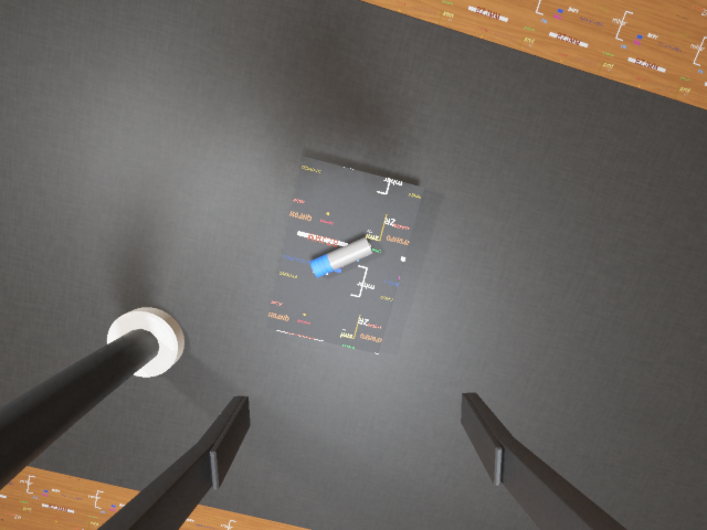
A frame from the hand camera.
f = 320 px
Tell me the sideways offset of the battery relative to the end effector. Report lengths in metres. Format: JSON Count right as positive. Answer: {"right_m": -0.014}
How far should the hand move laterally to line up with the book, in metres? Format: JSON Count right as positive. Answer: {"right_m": -0.027}
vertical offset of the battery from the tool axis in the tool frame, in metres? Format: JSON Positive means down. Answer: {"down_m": -0.034}
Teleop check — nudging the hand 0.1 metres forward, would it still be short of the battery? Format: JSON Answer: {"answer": true}
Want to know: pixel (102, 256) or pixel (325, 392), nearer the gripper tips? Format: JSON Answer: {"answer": "pixel (325, 392)"}
